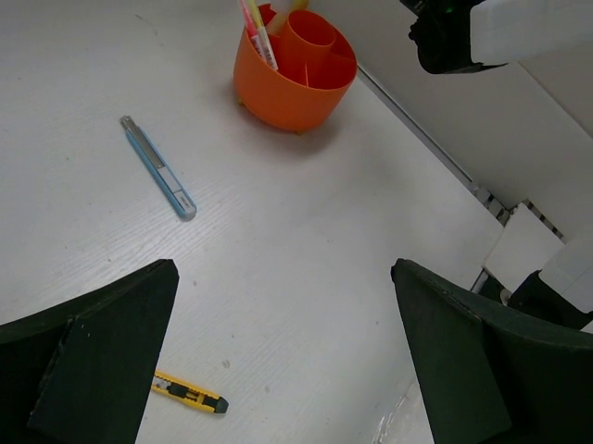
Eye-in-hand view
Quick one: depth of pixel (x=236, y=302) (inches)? 14.5 in from the camera.
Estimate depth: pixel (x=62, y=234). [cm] The camera is 33.3 cm from pixel (x=62, y=234).
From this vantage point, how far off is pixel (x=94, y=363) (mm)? That's 90 mm.
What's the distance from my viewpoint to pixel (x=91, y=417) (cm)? Around 8.9 cm.
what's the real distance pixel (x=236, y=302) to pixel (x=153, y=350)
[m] roughly 0.244 m
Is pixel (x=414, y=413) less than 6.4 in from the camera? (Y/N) N
